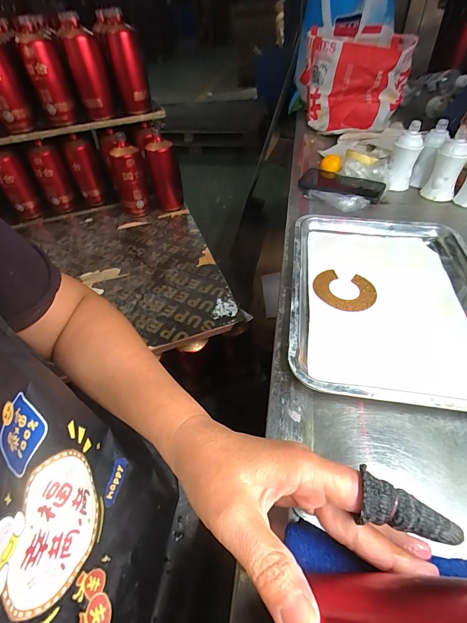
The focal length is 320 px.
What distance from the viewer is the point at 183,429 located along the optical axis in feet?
0.706

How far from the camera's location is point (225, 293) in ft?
2.184

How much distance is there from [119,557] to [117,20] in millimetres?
1083

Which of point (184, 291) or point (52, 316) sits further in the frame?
point (184, 291)

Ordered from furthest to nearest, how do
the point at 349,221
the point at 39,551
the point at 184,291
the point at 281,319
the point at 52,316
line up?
the point at 184,291 → the point at 349,221 → the point at 281,319 → the point at 52,316 → the point at 39,551

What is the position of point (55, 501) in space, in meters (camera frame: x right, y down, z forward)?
(-0.114, 0.122, 0.207)

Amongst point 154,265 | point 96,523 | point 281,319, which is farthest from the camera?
point 154,265

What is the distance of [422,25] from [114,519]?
5.514 feet

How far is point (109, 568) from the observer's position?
9.11 inches

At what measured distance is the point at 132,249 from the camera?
81.6 cm

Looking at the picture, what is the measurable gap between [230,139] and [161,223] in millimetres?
2094

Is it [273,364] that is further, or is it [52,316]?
[273,364]

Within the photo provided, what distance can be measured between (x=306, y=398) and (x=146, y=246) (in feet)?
2.037

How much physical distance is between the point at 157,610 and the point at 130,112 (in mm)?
1021

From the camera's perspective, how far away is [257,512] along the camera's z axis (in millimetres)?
171

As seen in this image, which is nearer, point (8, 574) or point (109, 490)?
point (8, 574)

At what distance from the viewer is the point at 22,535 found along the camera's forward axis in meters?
0.177

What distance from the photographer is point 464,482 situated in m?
0.275

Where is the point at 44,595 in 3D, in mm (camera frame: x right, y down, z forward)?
(-113, 170, 193)

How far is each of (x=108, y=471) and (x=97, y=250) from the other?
66.9 centimetres

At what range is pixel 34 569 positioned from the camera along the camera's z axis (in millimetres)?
189

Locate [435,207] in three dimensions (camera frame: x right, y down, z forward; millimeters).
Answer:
(399, -205, 635)

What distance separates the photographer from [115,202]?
1.016m
